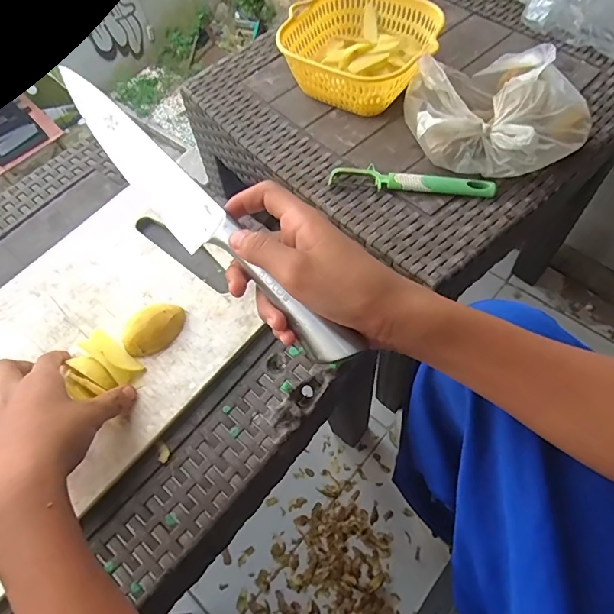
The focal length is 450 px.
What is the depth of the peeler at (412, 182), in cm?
48.7
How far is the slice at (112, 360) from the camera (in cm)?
39.6
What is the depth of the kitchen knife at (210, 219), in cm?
33.1
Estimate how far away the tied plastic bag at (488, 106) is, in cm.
48.3
